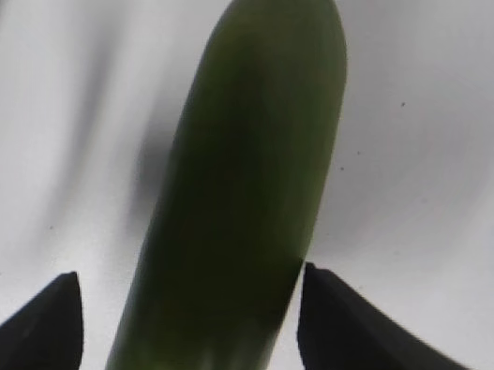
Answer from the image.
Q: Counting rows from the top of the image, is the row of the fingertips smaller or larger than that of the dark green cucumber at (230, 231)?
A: larger
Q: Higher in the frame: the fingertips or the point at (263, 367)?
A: the fingertips
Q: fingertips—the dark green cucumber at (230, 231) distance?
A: 0.024 m
